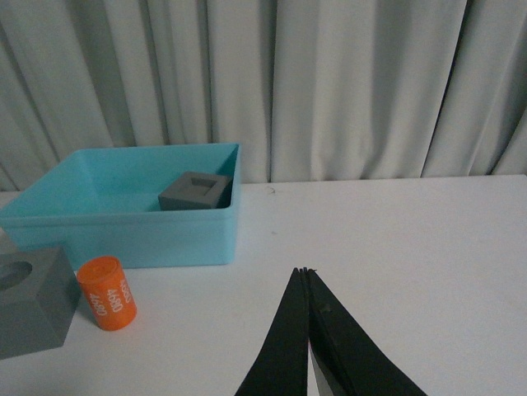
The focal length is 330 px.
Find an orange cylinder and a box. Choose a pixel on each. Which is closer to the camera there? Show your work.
Orange cylinder: at (101, 278), depth ~ 35.4 cm
Box: at (94, 206), depth ~ 64.0 cm
Compare the depths: 35.4 < 64.0
Closer to the camera: orange cylinder
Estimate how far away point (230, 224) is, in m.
0.446
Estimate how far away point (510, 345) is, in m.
0.363
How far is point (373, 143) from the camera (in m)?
0.668
